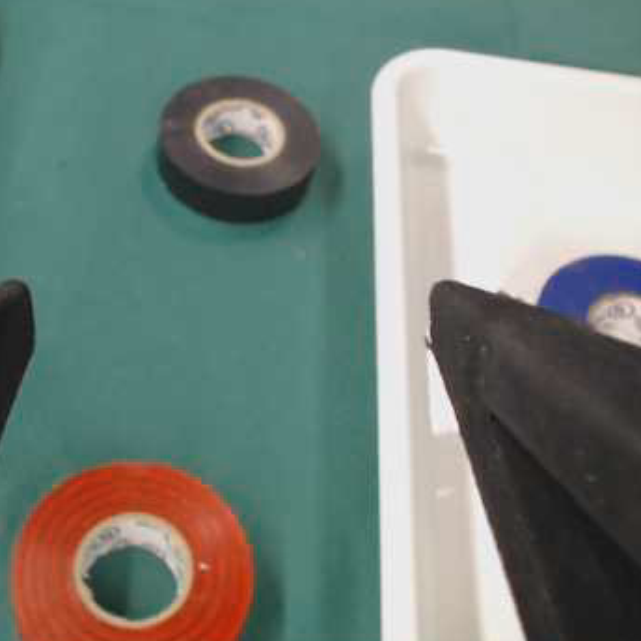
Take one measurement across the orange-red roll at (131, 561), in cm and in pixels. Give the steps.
True span: about 7.2 cm
Edges: (12, 561), (254, 561)
Span in pixels = 254 - 12 = 242 px
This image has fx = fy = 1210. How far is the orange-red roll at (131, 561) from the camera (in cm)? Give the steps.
Depth = focal length * true span / span in pixels = 1210 * 7.2 / 242 = 36.0 cm
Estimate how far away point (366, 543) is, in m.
0.40
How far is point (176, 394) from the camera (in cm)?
42.0
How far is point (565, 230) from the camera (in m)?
0.50
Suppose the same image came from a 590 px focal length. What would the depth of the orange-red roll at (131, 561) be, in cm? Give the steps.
Depth = focal length * true span / span in pixels = 590 * 7.2 / 242 = 17.6 cm
